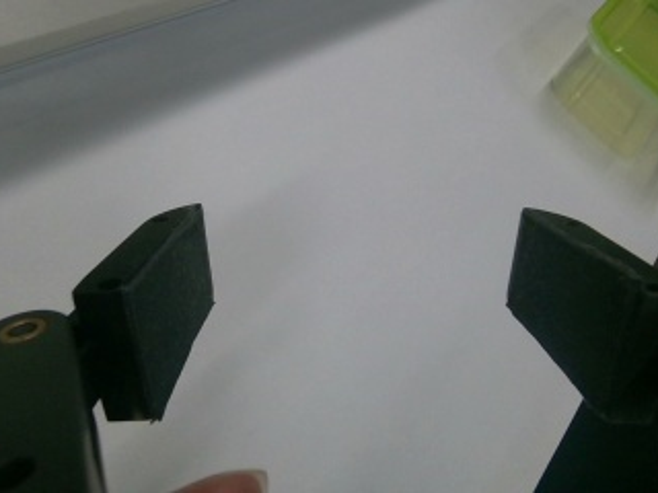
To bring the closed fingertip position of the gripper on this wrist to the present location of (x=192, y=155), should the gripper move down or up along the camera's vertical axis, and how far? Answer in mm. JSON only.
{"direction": "up", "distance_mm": 36}

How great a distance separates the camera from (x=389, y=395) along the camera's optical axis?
0.606ft

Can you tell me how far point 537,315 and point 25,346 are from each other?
97 mm

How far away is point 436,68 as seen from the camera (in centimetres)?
29.0

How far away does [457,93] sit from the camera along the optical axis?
28.7 cm

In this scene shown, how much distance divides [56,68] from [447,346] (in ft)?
0.695

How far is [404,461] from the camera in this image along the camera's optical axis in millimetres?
175

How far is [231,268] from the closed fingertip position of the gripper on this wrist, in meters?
0.090

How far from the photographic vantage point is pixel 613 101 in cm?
35.2

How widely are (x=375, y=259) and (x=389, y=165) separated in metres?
0.059

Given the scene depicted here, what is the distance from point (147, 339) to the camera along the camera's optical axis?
7.6 centimetres

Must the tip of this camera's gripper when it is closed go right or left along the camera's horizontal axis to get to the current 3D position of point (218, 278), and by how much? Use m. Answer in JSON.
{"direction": "left", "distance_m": 0.050}

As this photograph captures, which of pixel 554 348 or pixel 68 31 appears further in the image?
pixel 68 31

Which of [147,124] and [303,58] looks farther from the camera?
[303,58]

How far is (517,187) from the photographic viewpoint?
0.269m

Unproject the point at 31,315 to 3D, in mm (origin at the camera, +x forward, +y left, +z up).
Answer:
(73, 49, -11)

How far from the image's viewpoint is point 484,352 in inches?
8.27

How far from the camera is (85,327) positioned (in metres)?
0.072

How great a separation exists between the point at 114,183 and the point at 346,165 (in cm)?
10.9

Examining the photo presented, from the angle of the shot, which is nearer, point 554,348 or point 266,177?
point 554,348

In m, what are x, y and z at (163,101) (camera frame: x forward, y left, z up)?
(0.206, 0.076, 0.067)

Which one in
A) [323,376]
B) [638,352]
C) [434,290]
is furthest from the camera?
[434,290]

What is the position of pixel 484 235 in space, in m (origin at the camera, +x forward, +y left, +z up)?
(0.242, -0.084, 0.006)

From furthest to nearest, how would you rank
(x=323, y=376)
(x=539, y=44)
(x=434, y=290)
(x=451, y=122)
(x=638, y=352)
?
(x=539, y=44)
(x=451, y=122)
(x=434, y=290)
(x=323, y=376)
(x=638, y=352)

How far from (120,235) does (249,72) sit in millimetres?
111

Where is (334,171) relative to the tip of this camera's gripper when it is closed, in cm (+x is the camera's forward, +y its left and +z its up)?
(11.7, 0.3, 3.3)

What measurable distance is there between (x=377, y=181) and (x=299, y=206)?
48 millimetres
